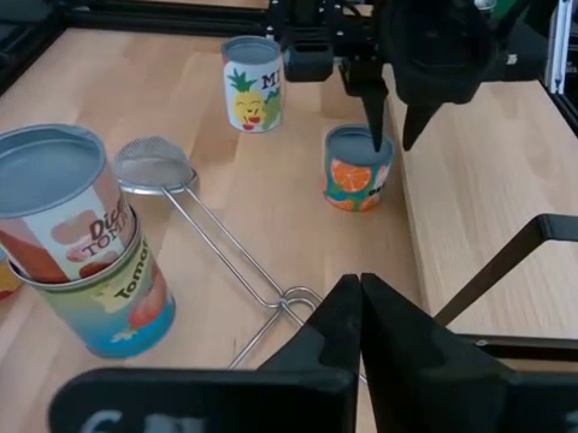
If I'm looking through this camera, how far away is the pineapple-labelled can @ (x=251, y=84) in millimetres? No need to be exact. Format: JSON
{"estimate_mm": 414}
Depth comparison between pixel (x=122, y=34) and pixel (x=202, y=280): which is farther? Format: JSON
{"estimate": "pixel (x=122, y=34)"}
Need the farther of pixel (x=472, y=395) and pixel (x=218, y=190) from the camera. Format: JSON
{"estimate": "pixel (x=218, y=190)"}
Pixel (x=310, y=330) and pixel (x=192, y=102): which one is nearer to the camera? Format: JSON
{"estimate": "pixel (x=310, y=330)"}
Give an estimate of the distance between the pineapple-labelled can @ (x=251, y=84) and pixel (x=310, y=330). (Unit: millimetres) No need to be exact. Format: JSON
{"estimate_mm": 381}
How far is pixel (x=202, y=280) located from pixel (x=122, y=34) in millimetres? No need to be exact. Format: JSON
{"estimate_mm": 480}
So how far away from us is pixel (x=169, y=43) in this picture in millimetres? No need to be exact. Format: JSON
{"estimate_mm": 600}
